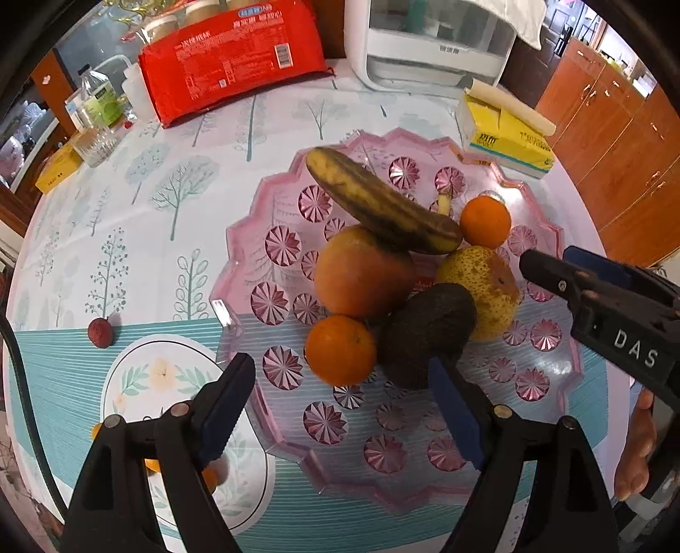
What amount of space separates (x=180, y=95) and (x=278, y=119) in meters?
0.170

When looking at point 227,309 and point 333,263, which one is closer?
point 227,309

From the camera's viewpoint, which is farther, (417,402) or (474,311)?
(417,402)

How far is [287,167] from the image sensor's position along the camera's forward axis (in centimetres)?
26.1

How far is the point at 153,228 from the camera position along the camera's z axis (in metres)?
0.236

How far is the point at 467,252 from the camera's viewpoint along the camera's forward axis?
6.62 inches

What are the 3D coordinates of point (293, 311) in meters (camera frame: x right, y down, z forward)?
(-0.031, 0.016, 0.176)

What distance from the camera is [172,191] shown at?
253 millimetres

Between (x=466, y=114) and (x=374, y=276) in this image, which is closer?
(x=374, y=276)

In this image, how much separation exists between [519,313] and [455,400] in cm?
14.9

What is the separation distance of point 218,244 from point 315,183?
0.112 meters

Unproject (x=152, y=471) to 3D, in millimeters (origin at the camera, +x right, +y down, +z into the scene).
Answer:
(-176, 173, 153)

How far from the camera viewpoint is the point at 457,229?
172mm

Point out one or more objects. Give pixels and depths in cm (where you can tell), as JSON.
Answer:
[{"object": "yellow tissue box", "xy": [506, 136], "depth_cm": 23.1}, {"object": "large reddish-orange fruit", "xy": [361, 272], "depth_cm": 15.3}, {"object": "lychee", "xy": [101, 333]}, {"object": "red pack", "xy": [230, 55]}, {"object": "browned banana", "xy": [383, 204], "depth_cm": 14.0}, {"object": "bottle", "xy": [100, 102]}]

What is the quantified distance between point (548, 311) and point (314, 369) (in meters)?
0.190

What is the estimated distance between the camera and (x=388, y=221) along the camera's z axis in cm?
14.4

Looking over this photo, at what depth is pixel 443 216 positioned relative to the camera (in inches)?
6.49

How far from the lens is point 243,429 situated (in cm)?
17.6
